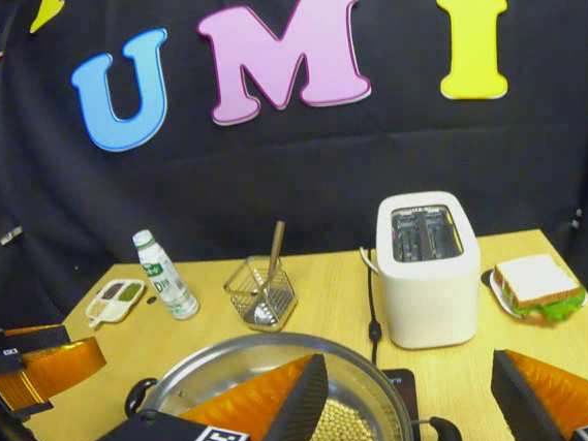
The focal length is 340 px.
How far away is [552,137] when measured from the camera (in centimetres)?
64.7

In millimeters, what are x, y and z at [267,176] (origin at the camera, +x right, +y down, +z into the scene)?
(-71, -124, 839)

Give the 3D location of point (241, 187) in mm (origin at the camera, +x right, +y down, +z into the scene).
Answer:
(-141, -95, 864)

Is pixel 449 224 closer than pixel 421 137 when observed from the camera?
Yes

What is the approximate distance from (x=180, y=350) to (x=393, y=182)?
650 mm

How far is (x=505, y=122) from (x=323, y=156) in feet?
1.52

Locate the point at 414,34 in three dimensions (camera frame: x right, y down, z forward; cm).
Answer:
(23.6, -48.3, 61.0)

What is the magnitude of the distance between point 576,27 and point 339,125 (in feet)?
2.33

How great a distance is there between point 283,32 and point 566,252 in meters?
1.12

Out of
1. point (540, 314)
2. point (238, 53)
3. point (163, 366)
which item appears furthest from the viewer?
point (238, 53)

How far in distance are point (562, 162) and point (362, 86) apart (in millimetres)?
596

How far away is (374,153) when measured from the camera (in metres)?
0.76

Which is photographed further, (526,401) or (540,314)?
(540,314)

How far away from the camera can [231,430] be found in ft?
0.28

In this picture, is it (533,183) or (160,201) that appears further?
(160,201)

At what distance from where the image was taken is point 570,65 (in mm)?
538

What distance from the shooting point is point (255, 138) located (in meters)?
0.80

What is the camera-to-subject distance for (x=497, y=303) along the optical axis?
0.45 meters

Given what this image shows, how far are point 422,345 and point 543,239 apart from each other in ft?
1.31

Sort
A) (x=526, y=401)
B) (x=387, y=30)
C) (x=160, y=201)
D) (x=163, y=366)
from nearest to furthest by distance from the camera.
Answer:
1. (x=526, y=401)
2. (x=163, y=366)
3. (x=387, y=30)
4. (x=160, y=201)

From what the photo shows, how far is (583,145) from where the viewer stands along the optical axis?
630mm

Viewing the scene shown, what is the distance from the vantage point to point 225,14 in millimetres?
661

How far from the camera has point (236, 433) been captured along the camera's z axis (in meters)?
0.08
